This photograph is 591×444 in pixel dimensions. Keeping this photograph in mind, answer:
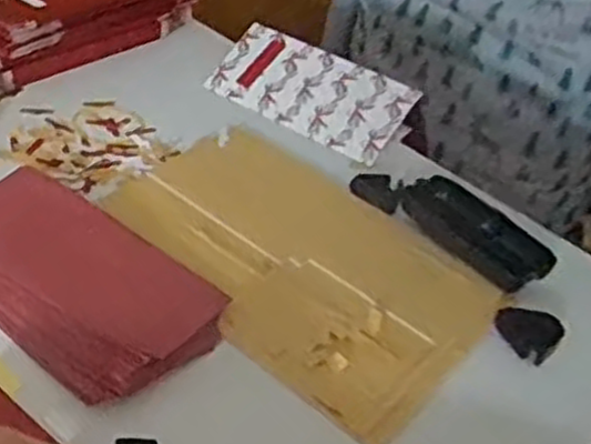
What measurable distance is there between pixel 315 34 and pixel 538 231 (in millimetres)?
1041

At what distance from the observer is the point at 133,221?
582 mm

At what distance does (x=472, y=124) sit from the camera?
1.487 metres

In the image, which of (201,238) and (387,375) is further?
(201,238)

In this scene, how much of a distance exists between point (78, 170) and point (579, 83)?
100.8cm

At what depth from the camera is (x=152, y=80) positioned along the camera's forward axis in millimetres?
832

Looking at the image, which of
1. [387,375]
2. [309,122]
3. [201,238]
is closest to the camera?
[387,375]

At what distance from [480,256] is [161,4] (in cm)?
38.8

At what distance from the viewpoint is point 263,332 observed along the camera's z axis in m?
0.540

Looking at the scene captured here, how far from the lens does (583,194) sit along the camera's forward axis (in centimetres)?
148.9

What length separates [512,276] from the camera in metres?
0.627

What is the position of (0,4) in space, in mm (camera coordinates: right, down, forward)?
(-256, -191, 687)

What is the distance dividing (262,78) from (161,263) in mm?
282

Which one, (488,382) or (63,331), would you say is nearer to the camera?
(63,331)

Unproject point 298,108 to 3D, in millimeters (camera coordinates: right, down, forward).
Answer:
(2, -102, 755)

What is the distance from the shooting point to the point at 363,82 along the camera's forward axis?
29.83 inches

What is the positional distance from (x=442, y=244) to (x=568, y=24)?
86.6 cm

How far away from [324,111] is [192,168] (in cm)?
14.9

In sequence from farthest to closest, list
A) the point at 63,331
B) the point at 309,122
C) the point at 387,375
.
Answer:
the point at 309,122 > the point at 387,375 > the point at 63,331

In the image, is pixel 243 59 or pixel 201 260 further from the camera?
pixel 243 59

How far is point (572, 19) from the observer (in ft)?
4.545

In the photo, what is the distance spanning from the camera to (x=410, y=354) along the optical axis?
0.558 m

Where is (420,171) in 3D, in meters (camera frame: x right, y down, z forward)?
(0.101, -0.043, 0.732)
